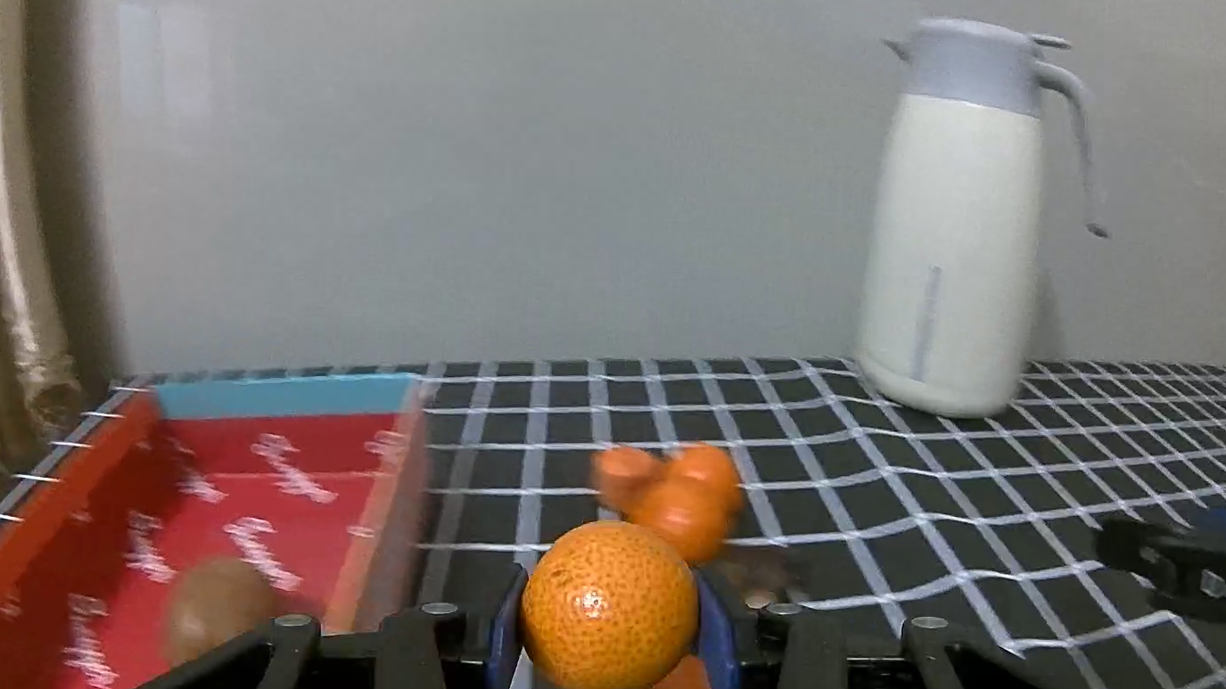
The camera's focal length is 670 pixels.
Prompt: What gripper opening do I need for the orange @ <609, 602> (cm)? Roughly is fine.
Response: 3 cm

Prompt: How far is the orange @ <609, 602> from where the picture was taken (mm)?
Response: 118 mm

